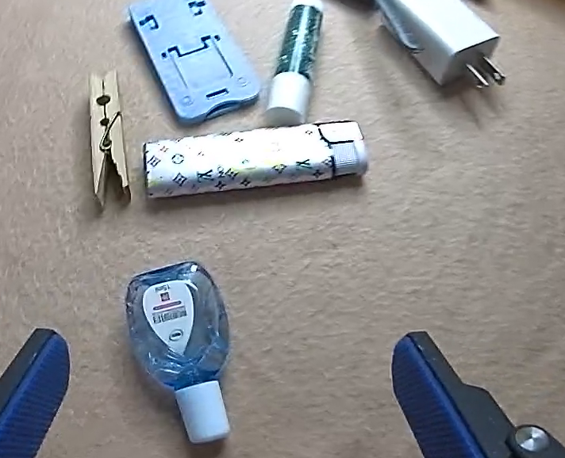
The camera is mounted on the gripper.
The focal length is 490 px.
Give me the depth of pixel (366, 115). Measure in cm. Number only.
19.9

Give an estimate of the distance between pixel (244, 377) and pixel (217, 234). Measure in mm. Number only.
51

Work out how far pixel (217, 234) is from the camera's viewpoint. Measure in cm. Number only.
17.2

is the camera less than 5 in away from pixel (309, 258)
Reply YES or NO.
NO

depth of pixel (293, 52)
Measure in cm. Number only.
19.1

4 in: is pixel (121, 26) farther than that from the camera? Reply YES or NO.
YES

